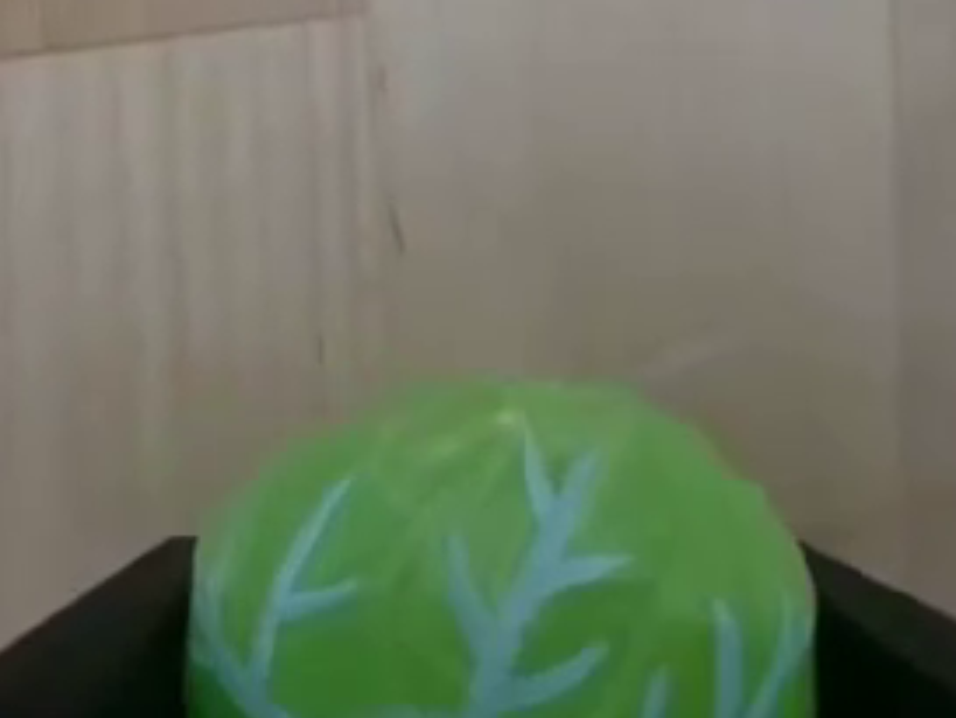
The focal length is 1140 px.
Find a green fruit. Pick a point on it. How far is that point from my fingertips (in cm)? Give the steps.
Where the fingertips would meet: pixel (473, 582), depth ≈ 10.9 cm
Green fruit: pixel (499, 646), depth ≈ 7.4 cm
Ahead = object depth - fingertip depth = 7.4 - 10.9 = -3.5 cm
Right of the fingertips ≈ -0.2 cm
Down from the fingertips ≈ -0.2 cm
Total distance = √(ahead² + right² + down²) = √((-3.5)² + (-0.2)² + (-0.2)²) = 3.5 cm
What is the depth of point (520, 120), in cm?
10.7
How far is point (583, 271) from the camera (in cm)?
10.9
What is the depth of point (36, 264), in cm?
11.5
